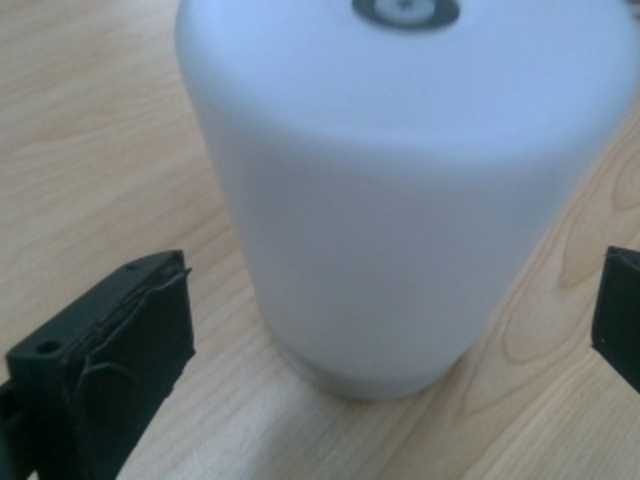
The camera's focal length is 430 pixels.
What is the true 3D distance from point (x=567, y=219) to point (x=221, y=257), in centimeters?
Around 15.9 centimeters.
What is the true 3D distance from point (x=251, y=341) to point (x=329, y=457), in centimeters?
Around 5.0 centimeters.
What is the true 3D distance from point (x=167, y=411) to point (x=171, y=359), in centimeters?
Around 8.4 centimeters.
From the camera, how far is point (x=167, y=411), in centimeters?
Around 15.3 centimeters.
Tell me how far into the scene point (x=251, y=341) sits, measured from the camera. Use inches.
Around 6.6 inches.
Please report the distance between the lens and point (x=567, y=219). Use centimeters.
Around 19.5 centimeters.
